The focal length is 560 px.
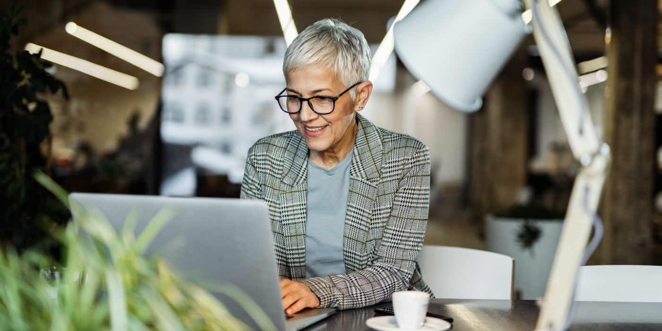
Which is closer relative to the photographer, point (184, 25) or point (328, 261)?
point (328, 261)

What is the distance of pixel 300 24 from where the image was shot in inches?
212

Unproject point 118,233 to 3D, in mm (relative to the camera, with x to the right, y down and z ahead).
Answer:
(-334, 107, 879)

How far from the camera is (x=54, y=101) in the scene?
4574mm

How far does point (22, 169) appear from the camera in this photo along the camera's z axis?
275 centimetres

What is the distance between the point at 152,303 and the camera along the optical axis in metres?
0.57

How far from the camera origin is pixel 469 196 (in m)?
12.5

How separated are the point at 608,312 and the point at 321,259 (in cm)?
76

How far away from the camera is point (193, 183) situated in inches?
213

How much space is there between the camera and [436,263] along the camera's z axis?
1778 millimetres

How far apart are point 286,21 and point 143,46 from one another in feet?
4.40

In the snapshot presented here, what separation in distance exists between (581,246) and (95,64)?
4.92 meters

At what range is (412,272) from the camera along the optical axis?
1.49 metres

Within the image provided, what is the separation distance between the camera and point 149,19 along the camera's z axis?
17.3ft

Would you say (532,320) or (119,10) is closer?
(532,320)

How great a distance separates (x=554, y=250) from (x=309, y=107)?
295 cm

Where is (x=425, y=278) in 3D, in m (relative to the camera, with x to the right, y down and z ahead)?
(0.30, 0.36, 1.78)

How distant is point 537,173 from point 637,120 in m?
8.30

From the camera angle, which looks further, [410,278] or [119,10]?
[119,10]

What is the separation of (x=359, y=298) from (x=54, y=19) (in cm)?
440

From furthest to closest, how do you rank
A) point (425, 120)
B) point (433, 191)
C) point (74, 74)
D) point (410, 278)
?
point (433, 191) > point (425, 120) > point (74, 74) > point (410, 278)

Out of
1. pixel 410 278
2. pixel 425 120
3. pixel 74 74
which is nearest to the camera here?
pixel 410 278

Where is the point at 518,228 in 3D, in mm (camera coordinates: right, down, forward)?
(1352, 451, 4031)
